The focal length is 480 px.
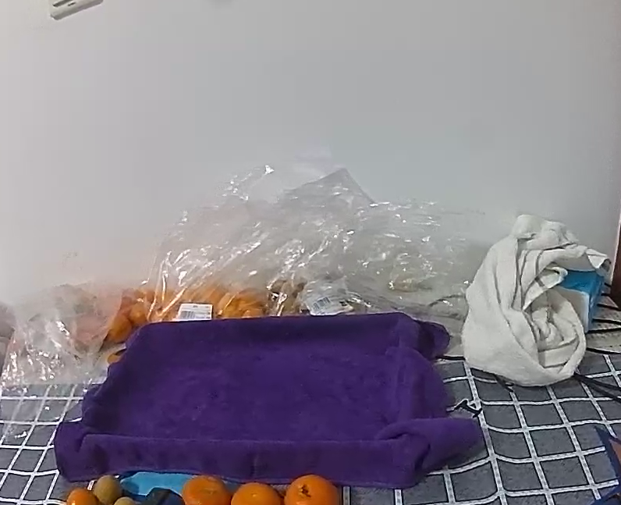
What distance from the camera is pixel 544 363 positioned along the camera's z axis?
430 mm

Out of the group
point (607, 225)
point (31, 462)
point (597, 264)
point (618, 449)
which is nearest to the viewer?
point (618, 449)

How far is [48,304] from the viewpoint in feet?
1.988

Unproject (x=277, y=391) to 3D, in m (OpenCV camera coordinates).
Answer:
(-0.037, 0.144, 0.488)

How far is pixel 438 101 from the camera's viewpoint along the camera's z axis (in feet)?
2.019

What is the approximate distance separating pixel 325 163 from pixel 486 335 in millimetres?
329

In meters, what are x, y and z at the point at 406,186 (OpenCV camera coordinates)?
(0.131, -0.094, 0.662)

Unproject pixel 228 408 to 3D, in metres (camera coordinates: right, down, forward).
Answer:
(-0.088, 0.157, 0.473)

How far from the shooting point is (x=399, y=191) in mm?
664

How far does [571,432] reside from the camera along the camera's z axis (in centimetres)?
36.9

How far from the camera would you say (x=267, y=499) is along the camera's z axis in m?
0.336

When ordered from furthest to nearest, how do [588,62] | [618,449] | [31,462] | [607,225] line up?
[607,225]
[588,62]
[31,462]
[618,449]

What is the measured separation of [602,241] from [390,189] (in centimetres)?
34.7

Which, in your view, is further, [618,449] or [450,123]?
[450,123]

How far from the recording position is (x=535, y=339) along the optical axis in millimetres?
428

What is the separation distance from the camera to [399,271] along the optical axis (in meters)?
0.628

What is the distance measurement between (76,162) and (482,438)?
676mm

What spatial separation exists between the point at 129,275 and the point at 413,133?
0.478 meters

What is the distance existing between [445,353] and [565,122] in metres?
0.382

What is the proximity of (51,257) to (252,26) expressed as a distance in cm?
48.2

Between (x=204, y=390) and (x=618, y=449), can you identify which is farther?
(x=204, y=390)

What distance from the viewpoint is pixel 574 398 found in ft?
1.362

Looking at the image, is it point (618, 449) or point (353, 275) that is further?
point (353, 275)
